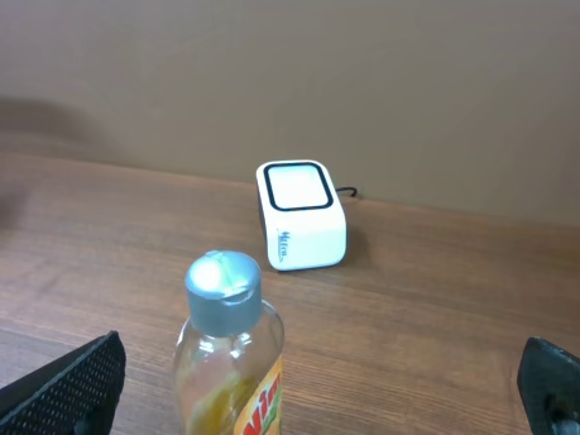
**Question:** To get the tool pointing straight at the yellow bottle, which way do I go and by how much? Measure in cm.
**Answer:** left by 4.0 cm, then down by 7.4 cm

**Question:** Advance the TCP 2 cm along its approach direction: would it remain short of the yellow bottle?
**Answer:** yep

